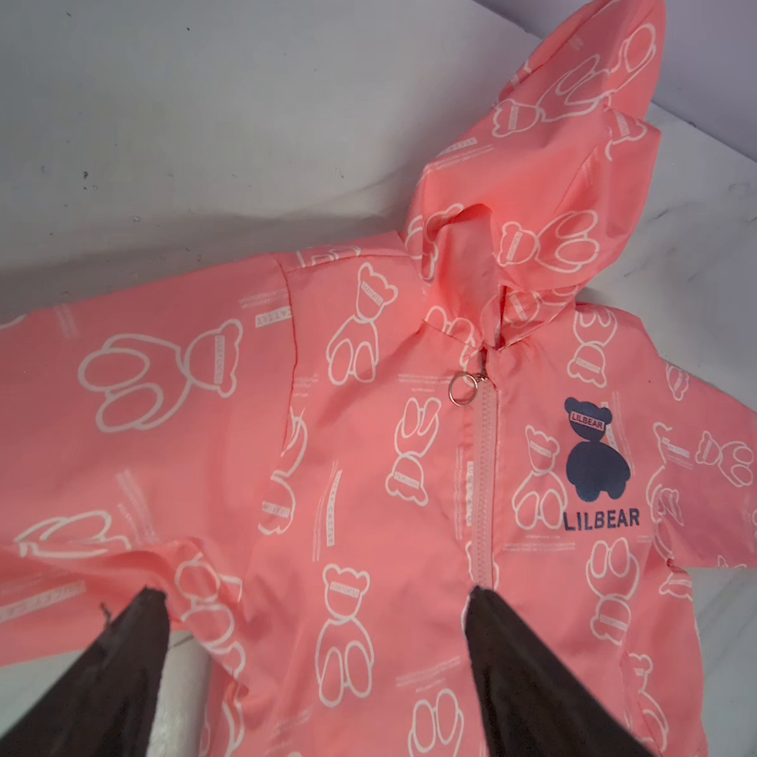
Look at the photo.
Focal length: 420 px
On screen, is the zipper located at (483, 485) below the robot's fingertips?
no

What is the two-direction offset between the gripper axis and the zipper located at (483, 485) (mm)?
right by 108, down by 110

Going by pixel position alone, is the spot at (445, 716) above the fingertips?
no

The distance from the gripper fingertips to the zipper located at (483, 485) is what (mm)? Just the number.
227

